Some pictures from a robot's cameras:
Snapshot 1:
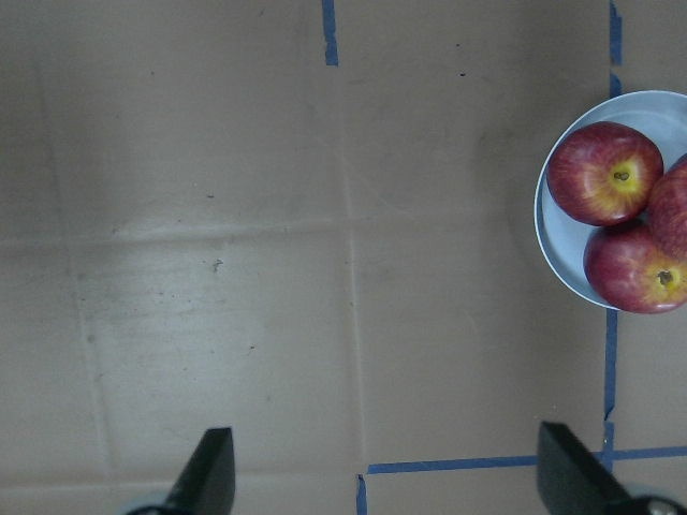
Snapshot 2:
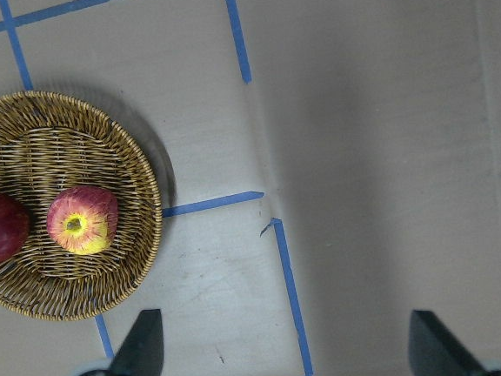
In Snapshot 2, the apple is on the left.
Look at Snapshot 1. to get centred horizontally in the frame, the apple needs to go left.
